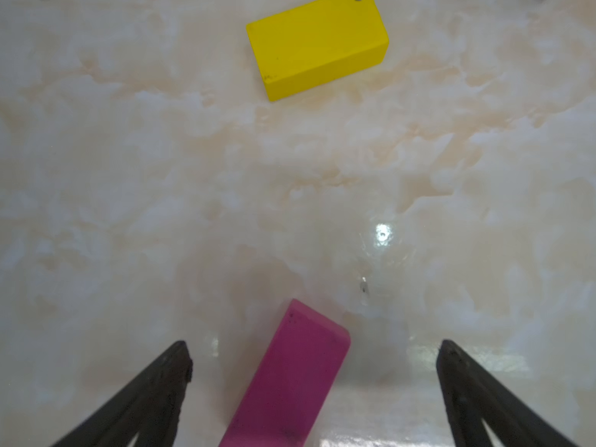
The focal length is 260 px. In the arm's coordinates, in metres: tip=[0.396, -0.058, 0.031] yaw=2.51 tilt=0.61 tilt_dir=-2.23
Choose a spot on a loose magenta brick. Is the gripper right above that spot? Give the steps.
Loose magenta brick: pixel (293, 379)
Going straight down, the gripper lands at: (315, 349)
Gap right in the image ~ -0.009 m
Gap up in the image ~ -0.010 m
Image right, in the arm's axes = (cos(yaw), sin(yaw)) = (cos(2.51), sin(2.51)) = (-0.807, 0.590)
Image up, in the arm's axes = (-sin(yaw), cos(yaw)) = (-0.590, -0.807)
Move = gap right * image right + gap up * image up = -0.009 * (-0.807, 0.590) + (-0.010) * (-0.590, -0.807) = (0.013, 0.003) m
Target = tip + move = (0.396, -0.058) + (0.013, 0.003) = (0.409, -0.055) m
Length of the move = sqrt(0.013**2 + 0.003**2) = 0.013 m
Lined up (within 0.02 m)? 0.013 < 0.02, so yes
